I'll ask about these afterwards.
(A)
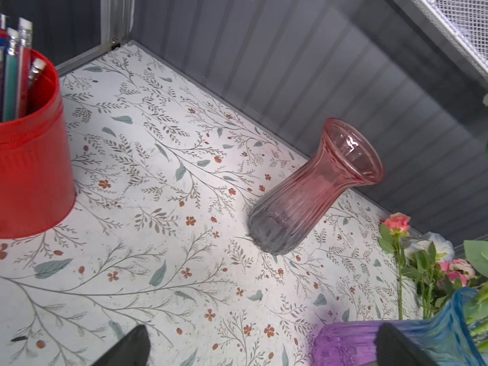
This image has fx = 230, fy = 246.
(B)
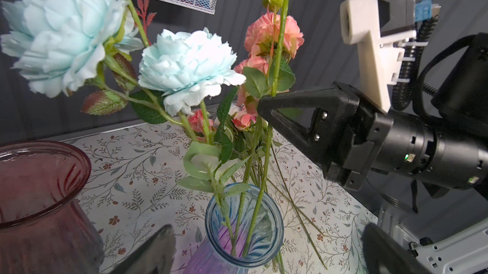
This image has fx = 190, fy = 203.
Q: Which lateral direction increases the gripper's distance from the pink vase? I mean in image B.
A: Right
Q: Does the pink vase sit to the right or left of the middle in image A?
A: Right
